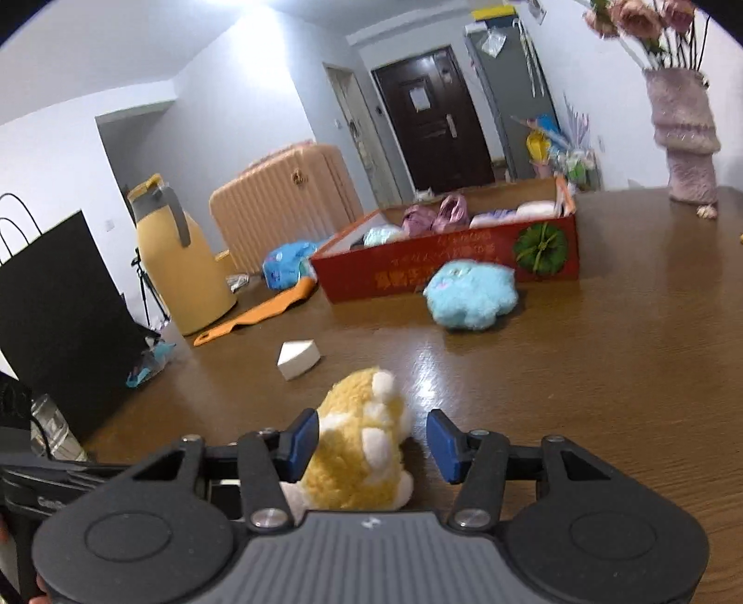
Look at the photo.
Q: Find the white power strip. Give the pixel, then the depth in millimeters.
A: White power strip not found
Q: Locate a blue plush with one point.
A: column 472, row 295
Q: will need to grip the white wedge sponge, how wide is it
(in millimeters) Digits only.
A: 46
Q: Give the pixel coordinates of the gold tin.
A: Not in frame
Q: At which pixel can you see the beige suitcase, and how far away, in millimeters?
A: column 283, row 195, 627 mm
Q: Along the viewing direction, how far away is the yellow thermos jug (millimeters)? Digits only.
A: 552
